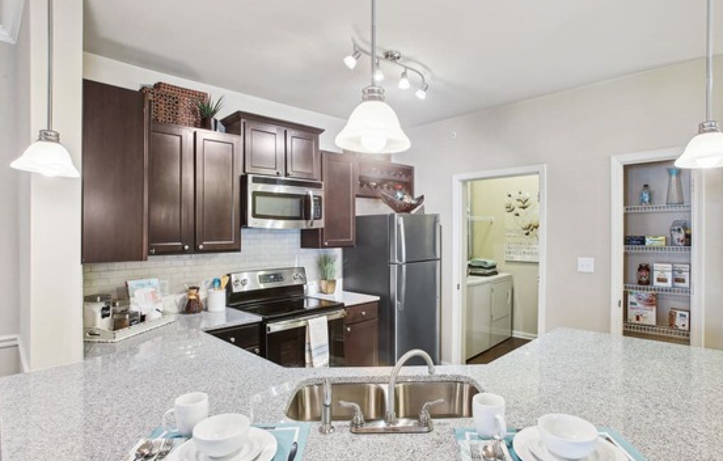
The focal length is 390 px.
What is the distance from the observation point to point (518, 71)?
2.79m

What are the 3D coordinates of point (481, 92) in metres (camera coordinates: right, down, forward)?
(1.01, -1.16, 3.24)

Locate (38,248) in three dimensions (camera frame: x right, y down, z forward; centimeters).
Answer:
(-136, 8, 173)

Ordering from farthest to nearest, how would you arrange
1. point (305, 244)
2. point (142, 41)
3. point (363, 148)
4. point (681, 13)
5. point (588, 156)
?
1. point (305, 244)
2. point (588, 156)
3. point (142, 41)
4. point (681, 13)
5. point (363, 148)

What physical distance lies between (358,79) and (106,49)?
1.64m

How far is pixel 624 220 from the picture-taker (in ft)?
9.92

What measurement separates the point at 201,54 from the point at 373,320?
246cm

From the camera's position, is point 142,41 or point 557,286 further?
point 557,286

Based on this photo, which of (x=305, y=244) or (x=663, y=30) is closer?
(x=663, y=30)

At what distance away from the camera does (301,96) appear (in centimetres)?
342

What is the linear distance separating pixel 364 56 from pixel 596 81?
1.83 metres

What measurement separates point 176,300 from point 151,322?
510mm

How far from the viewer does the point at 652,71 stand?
2.69 m

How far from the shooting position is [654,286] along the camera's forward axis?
9.33ft

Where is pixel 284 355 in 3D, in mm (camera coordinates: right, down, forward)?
(-545, 901, 2838)

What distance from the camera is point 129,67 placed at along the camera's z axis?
281 centimetres

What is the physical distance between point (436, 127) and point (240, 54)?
2193 millimetres

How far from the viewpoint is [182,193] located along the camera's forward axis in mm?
2689

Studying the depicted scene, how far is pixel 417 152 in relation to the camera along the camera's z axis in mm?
4319

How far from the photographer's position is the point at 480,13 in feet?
6.75

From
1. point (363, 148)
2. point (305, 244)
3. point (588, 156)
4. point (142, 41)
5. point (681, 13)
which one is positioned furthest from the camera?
point (305, 244)

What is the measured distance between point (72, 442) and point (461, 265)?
134 inches

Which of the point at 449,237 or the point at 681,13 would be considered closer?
the point at 681,13
